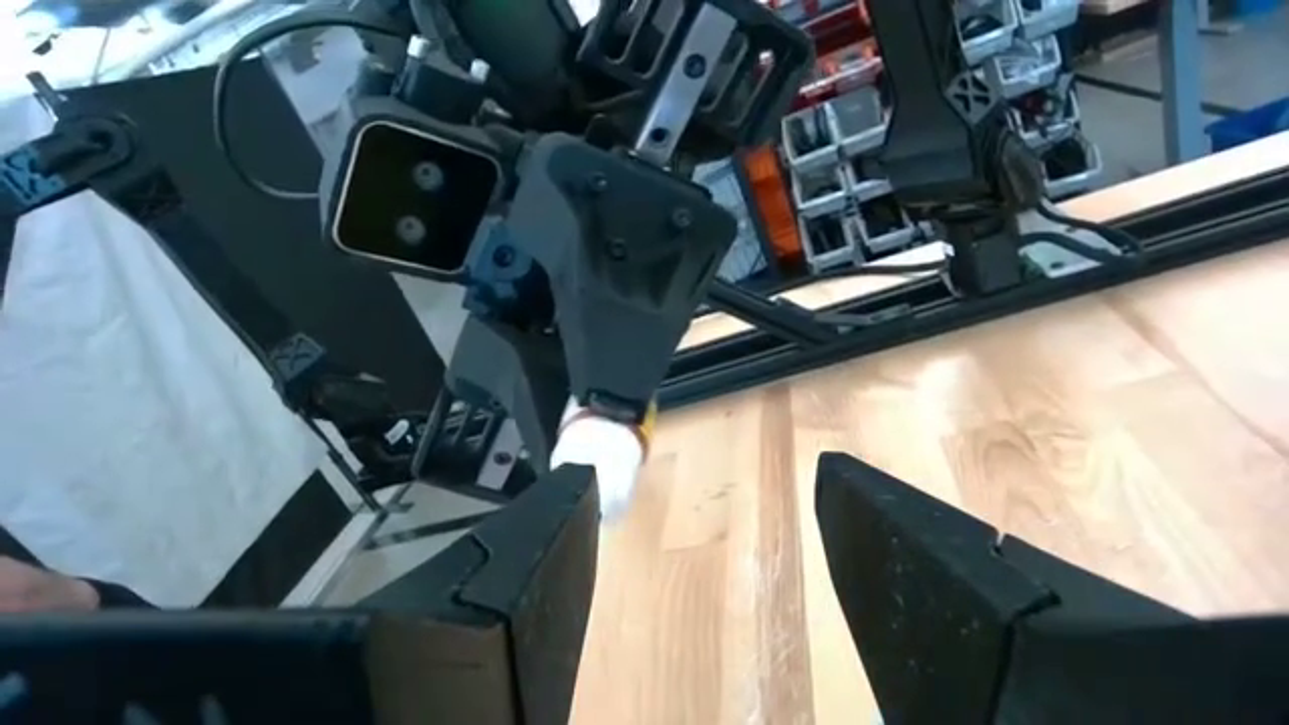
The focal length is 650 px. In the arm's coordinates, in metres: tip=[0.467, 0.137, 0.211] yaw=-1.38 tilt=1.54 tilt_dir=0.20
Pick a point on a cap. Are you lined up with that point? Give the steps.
Cap: pixel (603, 448)
Spot straight below the gripper: below the picture
Error right in the picture ≈ -0.020 m
Error up in the picture ≈ 0.018 m
Picture right, in the arm's axes = (cos(yaw), sin(yaw)) = (cos(-1.38), sin(-1.38)) = (0.190, -0.982)
Picture up, in the arm's axes = (-sin(yaw), cos(yaw)) = (0.982, 0.190)
Move = error right · picture right + error up · picture up = -0.020 · (0.190, -0.982) + 0.018 · (0.982, 0.190) = (0.014, 0.023) m
Goal = tip + move = (0.467, 0.137) + (0.014, 0.023) = (0.481, 0.160) m
Distance to move = √(0.014² + 0.023²) = 0.027 m
Lined up (within 0.02 m)? 0.027 ≥ 0.02, so no
